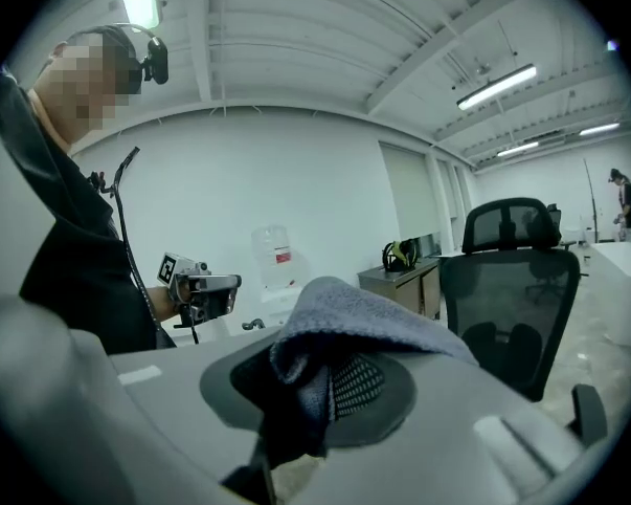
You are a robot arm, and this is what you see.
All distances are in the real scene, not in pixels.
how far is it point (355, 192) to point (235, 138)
Point (355, 192) and point (235, 138) are 1.4 m apart.
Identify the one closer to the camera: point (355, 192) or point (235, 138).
Between point (355, 192) and point (235, 138), the one that comes first in depth is point (235, 138).
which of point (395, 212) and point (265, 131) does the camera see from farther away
From the camera's viewpoint, the farther of point (395, 212) and point (265, 131) is point (395, 212).
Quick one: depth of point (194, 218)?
Point (194, 218) lies at roughly 1.2 m from the camera.
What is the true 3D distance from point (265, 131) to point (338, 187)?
The distance of point (265, 131) from point (338, 187) is about 1.0 m.
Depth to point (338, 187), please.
Looking through the camera, point (338, 187) is about 1.7 m away.
